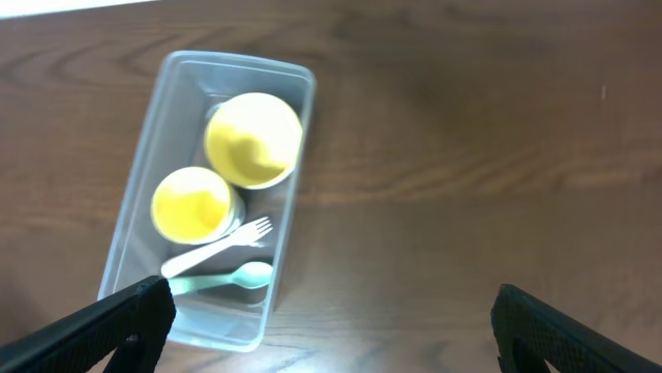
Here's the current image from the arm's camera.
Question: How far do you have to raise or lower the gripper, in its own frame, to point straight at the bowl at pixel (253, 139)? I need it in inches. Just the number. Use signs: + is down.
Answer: 2.4

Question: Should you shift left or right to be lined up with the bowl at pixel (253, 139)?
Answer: left

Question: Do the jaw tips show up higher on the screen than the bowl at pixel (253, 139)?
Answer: no

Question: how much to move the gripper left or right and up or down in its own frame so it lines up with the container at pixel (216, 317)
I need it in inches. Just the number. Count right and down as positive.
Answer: [-5.8, 10.6]

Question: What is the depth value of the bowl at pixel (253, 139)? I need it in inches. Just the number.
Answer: 18.0

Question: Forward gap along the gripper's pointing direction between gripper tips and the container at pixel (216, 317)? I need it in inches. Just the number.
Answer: 10.0

